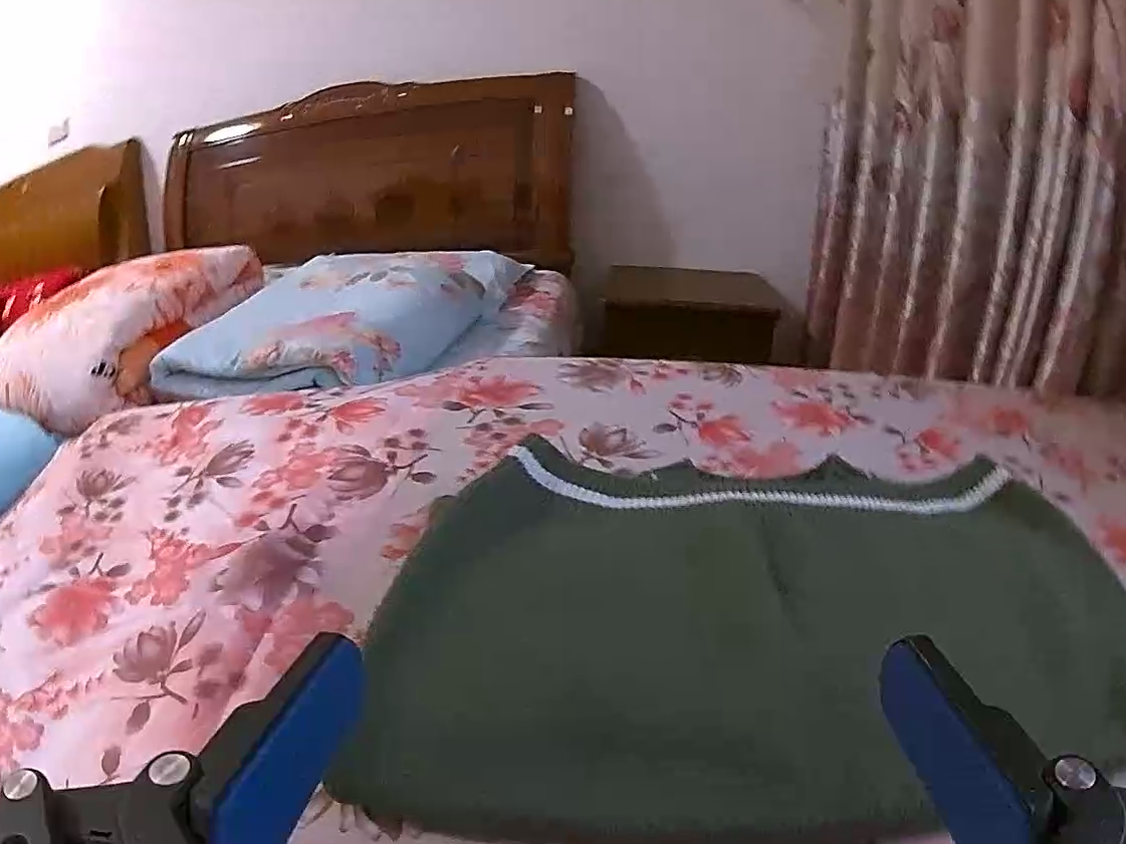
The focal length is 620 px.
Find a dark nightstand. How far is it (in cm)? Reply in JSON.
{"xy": [657, 310], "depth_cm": 156.0}
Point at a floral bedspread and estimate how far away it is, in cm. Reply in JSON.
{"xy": [183, 546], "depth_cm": 34.3}
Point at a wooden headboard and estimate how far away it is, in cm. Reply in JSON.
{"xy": [362, 166], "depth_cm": 159.7}
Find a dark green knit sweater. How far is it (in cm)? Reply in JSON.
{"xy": [596, 659], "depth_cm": 25.2}
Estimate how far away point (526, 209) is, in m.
1.665
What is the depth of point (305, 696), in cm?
8.5
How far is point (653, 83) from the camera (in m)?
1.547
